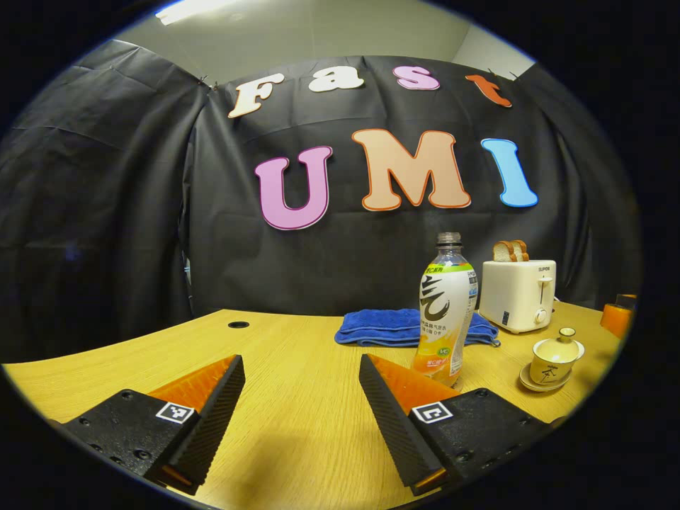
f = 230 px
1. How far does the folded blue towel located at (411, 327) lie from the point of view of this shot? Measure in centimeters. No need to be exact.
I'd estimate 43 centimeters.
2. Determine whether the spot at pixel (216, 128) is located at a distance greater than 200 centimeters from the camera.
no
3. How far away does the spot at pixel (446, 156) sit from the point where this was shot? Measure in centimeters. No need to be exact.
Roughly 65 centimeters from the viewpoint.
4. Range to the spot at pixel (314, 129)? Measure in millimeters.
That's 717 millimeters.
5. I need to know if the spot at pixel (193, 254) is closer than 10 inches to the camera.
no
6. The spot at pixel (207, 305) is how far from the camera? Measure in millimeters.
About 712 millimeters.
